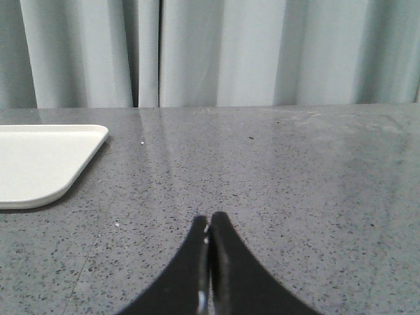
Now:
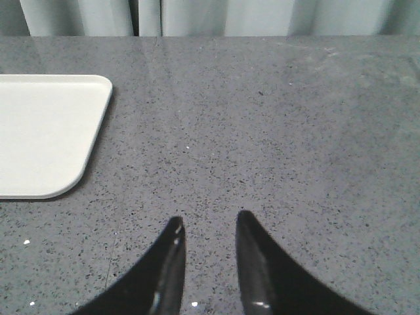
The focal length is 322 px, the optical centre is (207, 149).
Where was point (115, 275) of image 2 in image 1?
[90, 270]
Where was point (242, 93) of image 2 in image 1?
[233, 138]
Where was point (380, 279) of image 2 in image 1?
[396, 268]
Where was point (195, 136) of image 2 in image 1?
[187, 165]
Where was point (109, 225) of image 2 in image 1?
[90, 229]
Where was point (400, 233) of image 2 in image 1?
[410, 230]
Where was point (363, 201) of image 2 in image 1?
[365, 207]
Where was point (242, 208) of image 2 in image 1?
[233, 214]
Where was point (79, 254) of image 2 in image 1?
[52, 253]
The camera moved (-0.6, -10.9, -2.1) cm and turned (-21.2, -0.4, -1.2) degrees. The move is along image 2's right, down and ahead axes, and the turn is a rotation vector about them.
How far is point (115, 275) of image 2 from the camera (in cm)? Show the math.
Match in image 1: (90, 270)
Lens distortion: small
Without the rotation = (90, 270) rotated by (21.2, 0.4, 1.2) degrees = (99, 143)
Shift in y = 143 - 275 = -132 px
Pixels from centre = 143 - 149 = -6 px
Depth = (focal length · move down - pixels from centre · move ahead) / shift = (322 · (-10.9) - (-6) · (-2.1)) / (-132) = (-3509.8 - 12.6) / (-132) = -3522.4 / (-132) = 26.7 cm
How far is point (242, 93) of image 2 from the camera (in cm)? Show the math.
Match in image 1: (233, 138)
Lens distortion: small
Without the rotation = (233, 138) rotated by (21.2, 0.4, 1.2) degrees = (239, 12)
Shift in y = 12 - 93 = -81 px
Pixels from centre = 12 - 149 = -137 px
Depth = (focal length · move down - pixels from centre · move ahead) / shift = (322 · (-10.9) - (-137) · (-2.1)) / (-81) = (-3509.8 - 287.7) / (-81) = -3797.5 / (-81) = 46.9 cm
